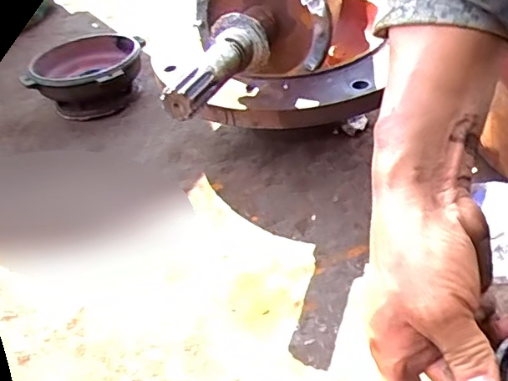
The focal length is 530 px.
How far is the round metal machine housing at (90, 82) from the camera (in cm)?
86.8
